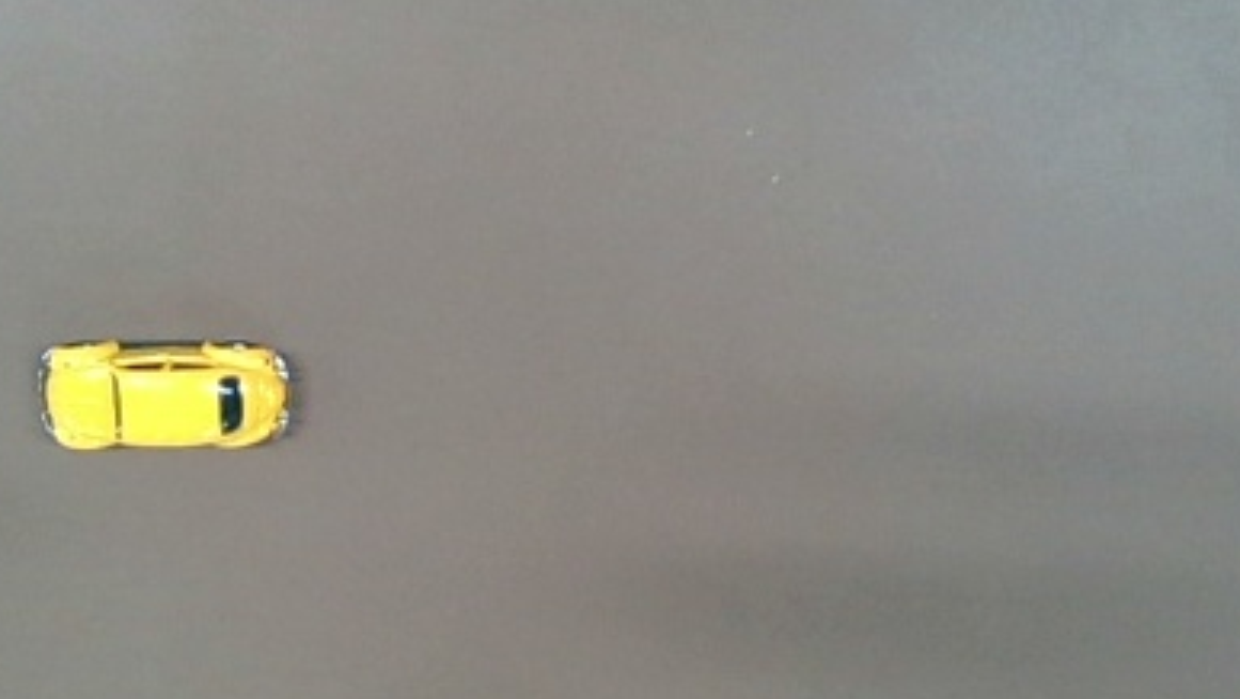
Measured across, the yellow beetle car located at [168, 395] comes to 1.8 inches.
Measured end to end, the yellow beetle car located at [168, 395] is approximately 4.2 inches.
